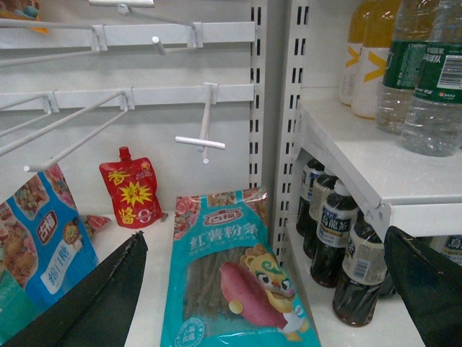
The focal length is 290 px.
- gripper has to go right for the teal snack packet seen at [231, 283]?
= no
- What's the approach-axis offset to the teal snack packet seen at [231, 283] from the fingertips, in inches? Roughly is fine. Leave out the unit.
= 8
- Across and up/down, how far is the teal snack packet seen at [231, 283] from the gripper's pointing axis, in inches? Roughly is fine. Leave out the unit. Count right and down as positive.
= (-1, 11)
